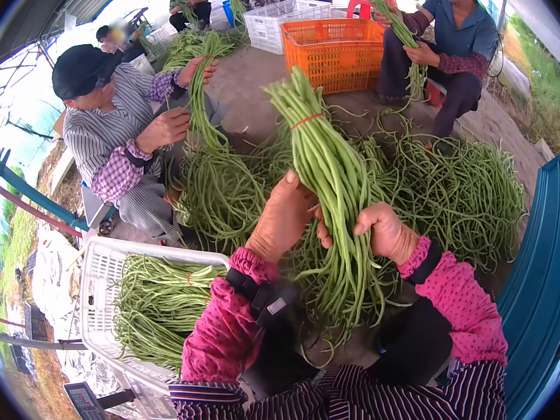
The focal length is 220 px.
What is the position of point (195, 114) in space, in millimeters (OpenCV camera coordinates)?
(-253, -282, 559)

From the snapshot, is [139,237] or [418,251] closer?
[418,251]

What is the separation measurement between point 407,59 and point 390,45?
0.407ft

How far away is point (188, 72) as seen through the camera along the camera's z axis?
517 mm

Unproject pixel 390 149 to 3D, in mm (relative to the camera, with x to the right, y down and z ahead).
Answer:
(503, -273, 861)

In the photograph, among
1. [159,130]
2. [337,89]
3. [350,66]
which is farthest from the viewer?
[337,89]

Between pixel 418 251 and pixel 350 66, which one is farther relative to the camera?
pixel 350 66

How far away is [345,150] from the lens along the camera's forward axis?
0.832 ft

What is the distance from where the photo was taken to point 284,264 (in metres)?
0.72

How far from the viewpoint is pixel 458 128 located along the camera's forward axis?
2.729 ft

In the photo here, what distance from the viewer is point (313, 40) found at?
3.239 feet

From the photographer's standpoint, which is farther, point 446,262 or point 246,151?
point 246,151

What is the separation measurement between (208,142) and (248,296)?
0.55 meters

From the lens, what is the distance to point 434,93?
816 millimetres

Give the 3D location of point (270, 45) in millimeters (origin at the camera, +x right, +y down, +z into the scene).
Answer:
(-75, -1179, 1215)

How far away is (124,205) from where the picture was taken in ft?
1.55

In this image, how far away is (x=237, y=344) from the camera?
262mm

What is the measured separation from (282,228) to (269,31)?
4.849 feet

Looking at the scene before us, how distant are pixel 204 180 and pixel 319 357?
0.74m

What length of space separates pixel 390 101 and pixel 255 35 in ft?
3.66

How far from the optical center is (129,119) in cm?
55.0

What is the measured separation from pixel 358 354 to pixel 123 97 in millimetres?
1196

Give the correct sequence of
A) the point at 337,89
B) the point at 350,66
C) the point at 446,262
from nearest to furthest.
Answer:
the point at 446,262 < the point at 350,66 < the point at 337,89
